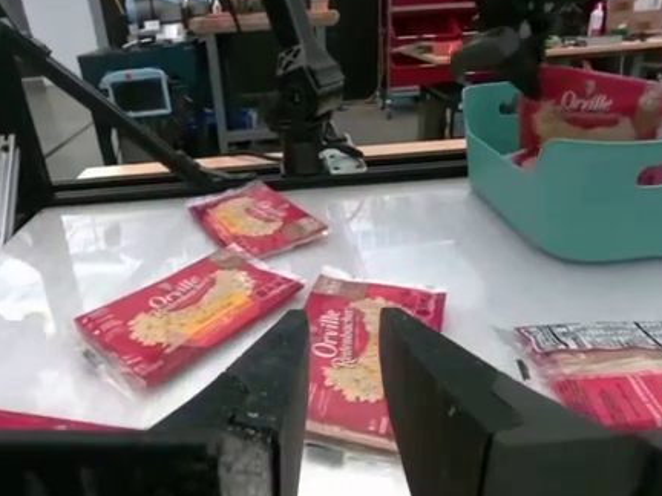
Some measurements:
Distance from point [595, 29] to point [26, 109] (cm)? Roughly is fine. 347 centimetres
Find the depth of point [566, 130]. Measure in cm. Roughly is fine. 51 centimetres
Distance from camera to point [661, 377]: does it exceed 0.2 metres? Yes
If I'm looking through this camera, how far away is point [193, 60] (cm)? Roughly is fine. 245 centimetres
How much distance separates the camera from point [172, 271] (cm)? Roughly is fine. 47 centimetres
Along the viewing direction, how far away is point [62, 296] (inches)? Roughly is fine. 17 inches
